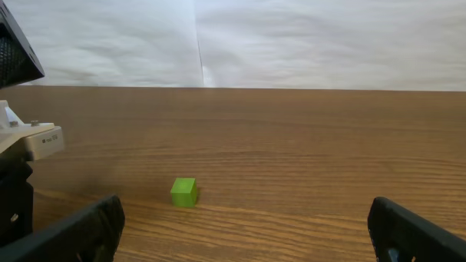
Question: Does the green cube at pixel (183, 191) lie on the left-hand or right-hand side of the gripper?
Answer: Left

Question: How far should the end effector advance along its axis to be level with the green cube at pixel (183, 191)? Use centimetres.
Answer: Around 17.2 centimetres

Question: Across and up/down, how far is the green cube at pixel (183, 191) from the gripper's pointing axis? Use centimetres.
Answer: 8.2 centimetres to the left; 14.4 centimetres down

